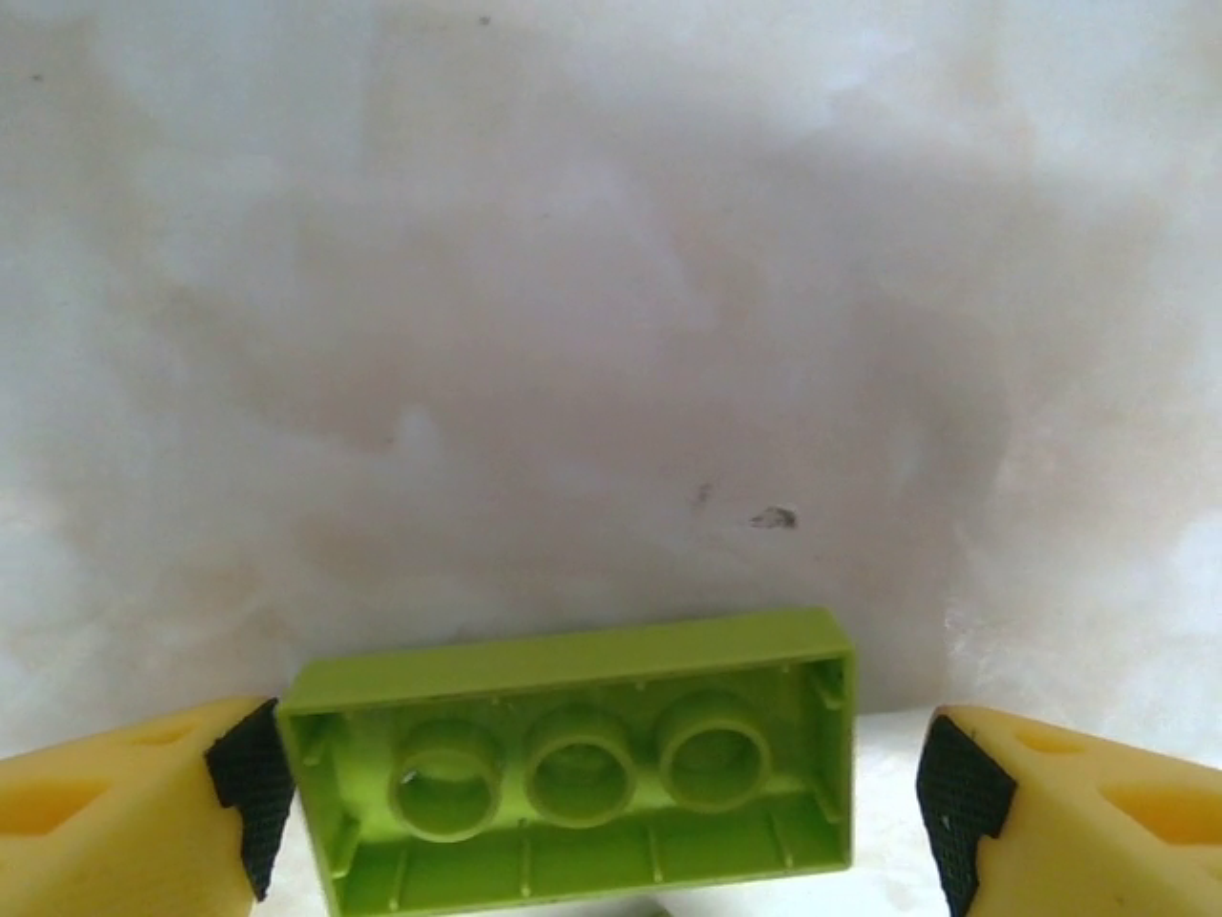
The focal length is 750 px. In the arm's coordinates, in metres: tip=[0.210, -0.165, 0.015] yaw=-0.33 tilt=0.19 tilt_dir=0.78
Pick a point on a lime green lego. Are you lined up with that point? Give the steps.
Lime green lego: pixel (575, 765)
Where the gripper would land: (604, 739)
Offset right in the picture ≈ -0.004 m
Offset up in the picture ≈ -0.004 m
Picture right, in the arm's axes = (cos(yaw), sin(yaw)) = (cos(-0.33), sin(-0.33)) = (0.946, -0.324)
Picture up, in the arm's axes = (-sin(yaw), cos(yaw)) = (0.324, 0.946)
Move = offset right × picture right + offset up × picture up = -0.004 × (0.946, -0.324) + (-0.004) × (0.324, 0.946) = (-0.005, -0.002) m
Goal = tip + move = (0.210, -0.165) + (-0.005, -0.002) = (0.205, -0.167) m
Distance to move = √((-0.005)² + (-0.002)²) = 0.005 m
Lined up (within 0.02 m)? 0.005 < 0.02, so yes
